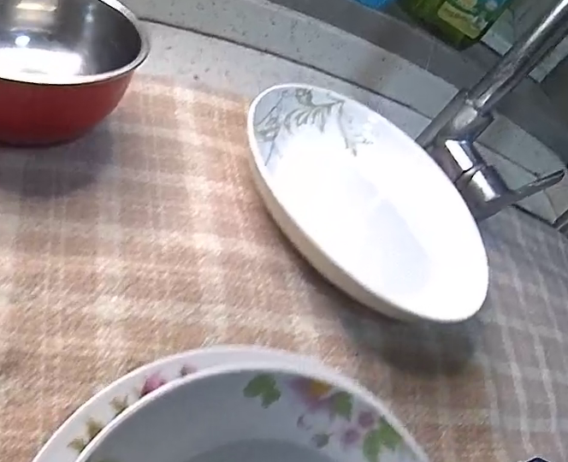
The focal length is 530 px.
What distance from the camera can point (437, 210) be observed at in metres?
0.37

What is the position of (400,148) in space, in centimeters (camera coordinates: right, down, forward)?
(8.8, -6.3, 38.2)

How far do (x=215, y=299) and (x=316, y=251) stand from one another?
5.4 centimetres

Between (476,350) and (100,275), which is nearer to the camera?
(100,275)

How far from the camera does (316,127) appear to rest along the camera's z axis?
1.190ft

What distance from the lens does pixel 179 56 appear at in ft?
1.36

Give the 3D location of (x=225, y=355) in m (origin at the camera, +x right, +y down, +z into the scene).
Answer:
(-0.022, 0.047, 0.193)

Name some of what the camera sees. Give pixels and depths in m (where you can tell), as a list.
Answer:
- red bowl [33, 54]: 0.257 m
- tap [533, 50]

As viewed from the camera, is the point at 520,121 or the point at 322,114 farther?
the point at 520,121

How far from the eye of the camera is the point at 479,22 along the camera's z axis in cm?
52.3

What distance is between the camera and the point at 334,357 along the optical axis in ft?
0.83

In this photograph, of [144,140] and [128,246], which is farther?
[144,140]

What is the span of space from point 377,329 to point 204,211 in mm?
112

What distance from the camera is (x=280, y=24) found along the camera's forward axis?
46.6 centimetres

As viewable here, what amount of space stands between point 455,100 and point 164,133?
0.809 ft

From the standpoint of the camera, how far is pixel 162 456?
6.13 inches

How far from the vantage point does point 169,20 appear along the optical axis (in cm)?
43.5

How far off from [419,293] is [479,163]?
147mm
